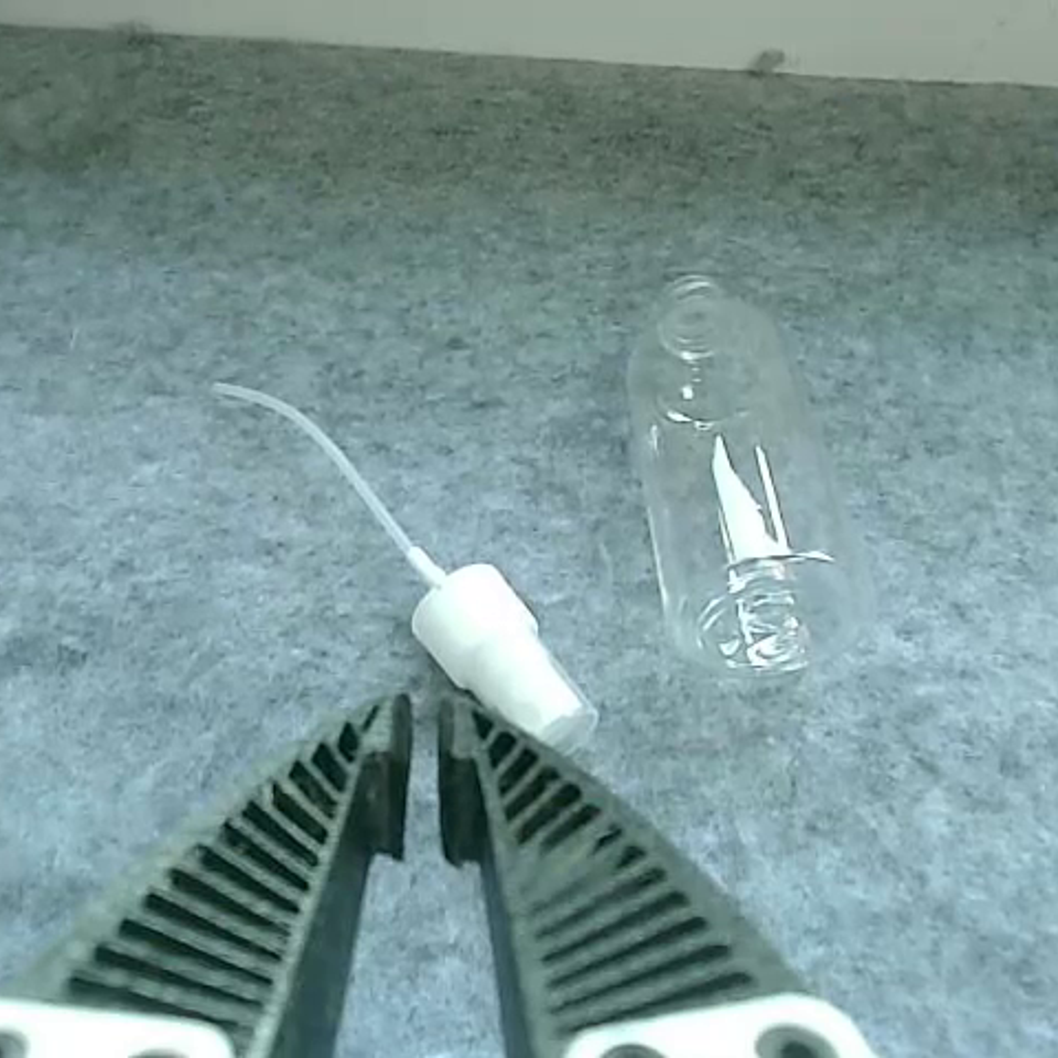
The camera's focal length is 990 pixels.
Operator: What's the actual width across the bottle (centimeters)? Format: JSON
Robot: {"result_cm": 4.9}
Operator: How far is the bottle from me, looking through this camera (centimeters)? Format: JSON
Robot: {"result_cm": 23.1}
